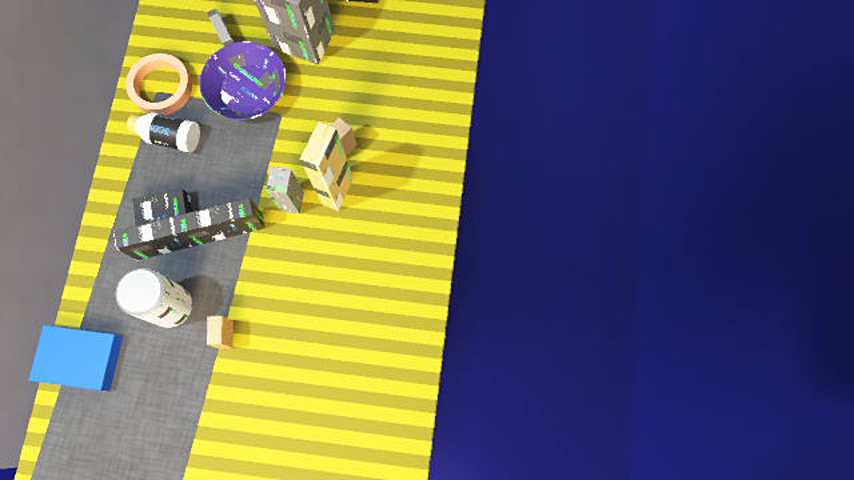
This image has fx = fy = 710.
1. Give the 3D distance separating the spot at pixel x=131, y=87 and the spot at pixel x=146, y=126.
9.1cm.
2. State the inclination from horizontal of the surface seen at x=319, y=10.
90°.
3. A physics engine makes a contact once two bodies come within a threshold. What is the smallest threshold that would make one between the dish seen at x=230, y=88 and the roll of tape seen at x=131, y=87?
2.9cm.
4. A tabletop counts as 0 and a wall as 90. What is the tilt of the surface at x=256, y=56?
54°.
